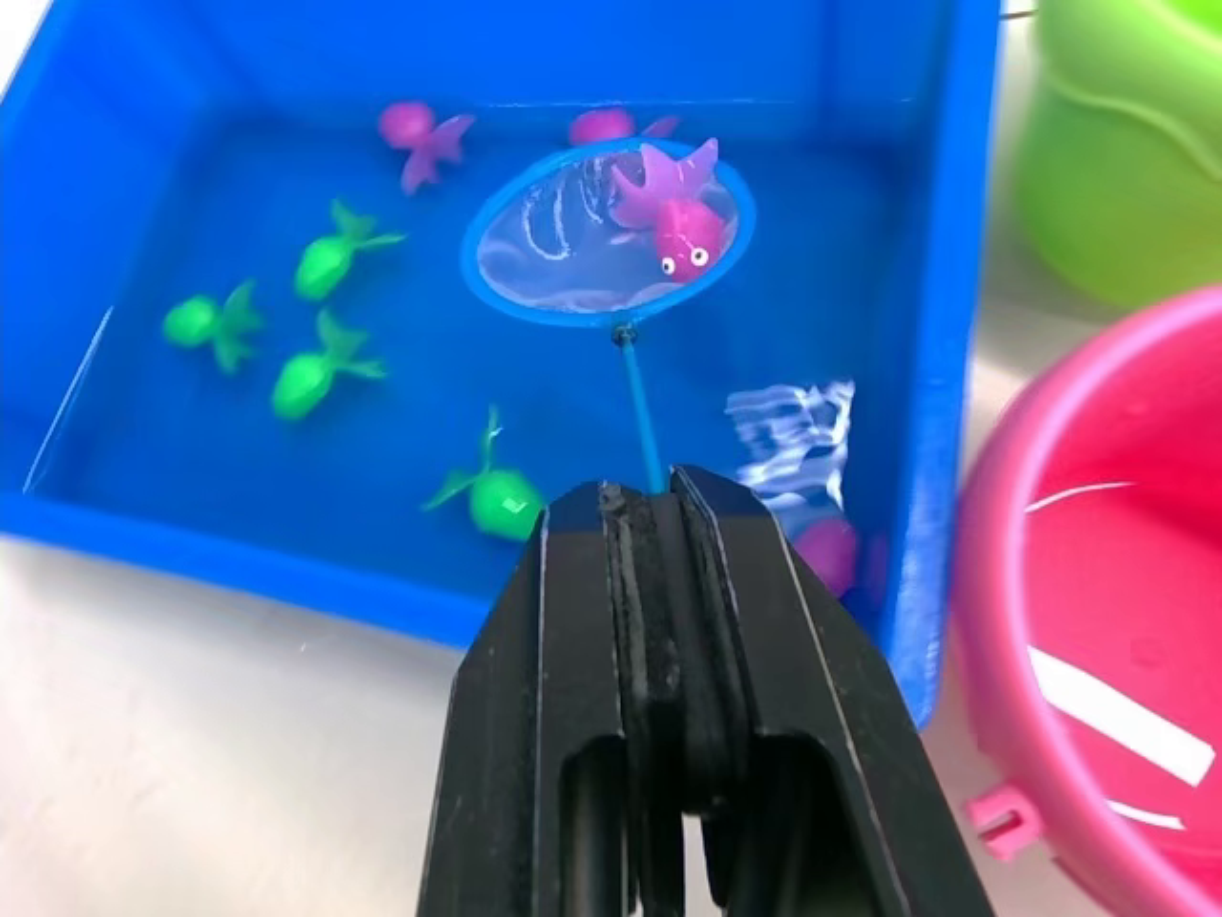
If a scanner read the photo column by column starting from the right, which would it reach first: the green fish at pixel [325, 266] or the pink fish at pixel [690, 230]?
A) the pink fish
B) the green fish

A

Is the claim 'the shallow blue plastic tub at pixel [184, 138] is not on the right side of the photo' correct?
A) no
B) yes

B

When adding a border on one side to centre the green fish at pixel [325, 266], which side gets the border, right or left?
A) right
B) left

B

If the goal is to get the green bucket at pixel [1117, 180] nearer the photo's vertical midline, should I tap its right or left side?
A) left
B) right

B

